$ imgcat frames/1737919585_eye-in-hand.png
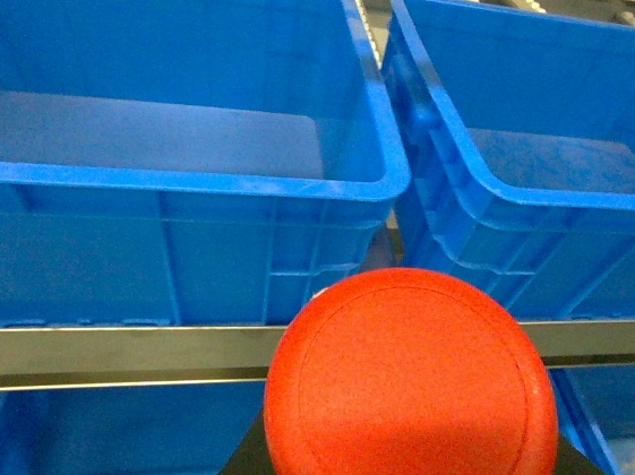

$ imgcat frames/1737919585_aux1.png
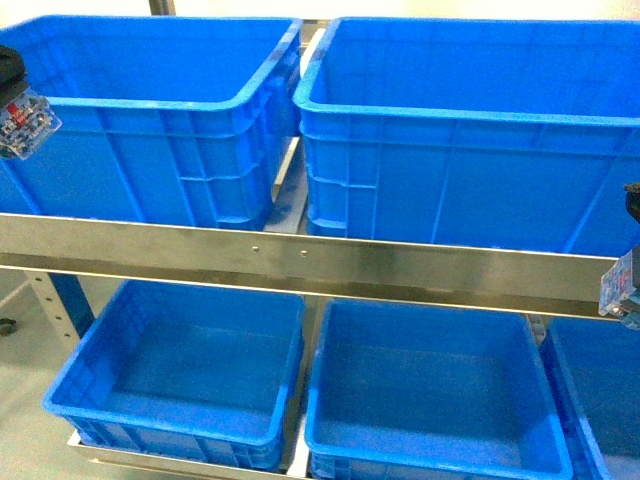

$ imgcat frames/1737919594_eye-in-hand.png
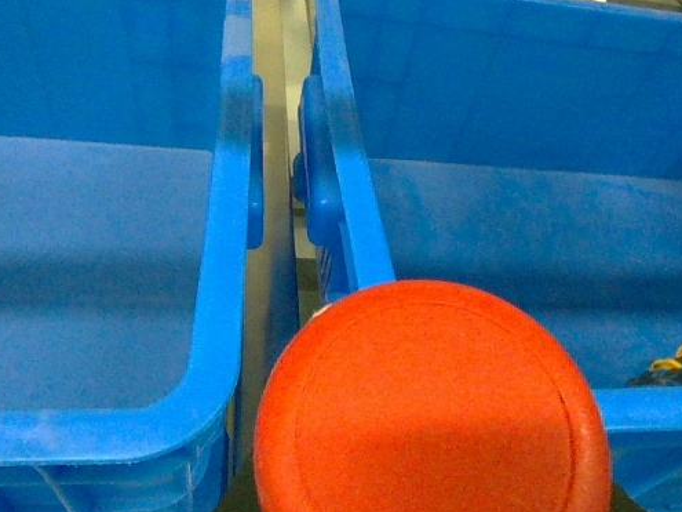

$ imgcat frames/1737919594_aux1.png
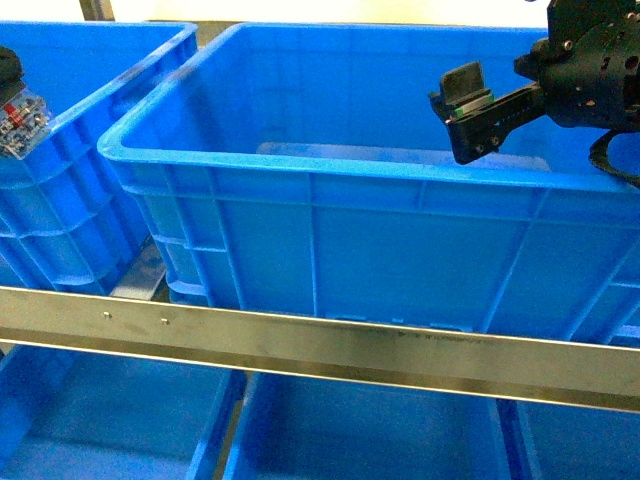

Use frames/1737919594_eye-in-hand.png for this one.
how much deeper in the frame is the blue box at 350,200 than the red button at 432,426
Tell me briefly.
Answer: Something like 0.162 meters.
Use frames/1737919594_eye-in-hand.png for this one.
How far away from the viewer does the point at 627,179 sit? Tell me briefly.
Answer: Depth: 0.531 meters.
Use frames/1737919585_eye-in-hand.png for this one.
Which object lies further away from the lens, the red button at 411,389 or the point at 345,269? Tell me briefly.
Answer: The point at 345,269 is deeper.
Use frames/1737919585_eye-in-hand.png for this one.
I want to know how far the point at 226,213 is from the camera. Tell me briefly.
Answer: Somewhere near 0.258 meters.
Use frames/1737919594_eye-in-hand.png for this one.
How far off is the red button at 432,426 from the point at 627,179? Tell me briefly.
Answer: Roughly 0.549 meters.
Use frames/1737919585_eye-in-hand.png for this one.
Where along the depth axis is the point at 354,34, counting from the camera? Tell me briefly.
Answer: 0.397 meters or so.
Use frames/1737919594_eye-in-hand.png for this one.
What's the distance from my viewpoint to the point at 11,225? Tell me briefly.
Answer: 0.384 meters, roughly.
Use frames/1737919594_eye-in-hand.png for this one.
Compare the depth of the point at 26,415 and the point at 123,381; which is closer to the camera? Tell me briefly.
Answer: The point at 26,415 is nearer the lens.
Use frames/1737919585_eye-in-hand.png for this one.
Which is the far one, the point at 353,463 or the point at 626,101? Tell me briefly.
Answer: The point at 626,101, by depth.
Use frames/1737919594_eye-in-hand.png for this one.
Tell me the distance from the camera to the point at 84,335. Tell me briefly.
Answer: Its depth is about 0.345 meters.
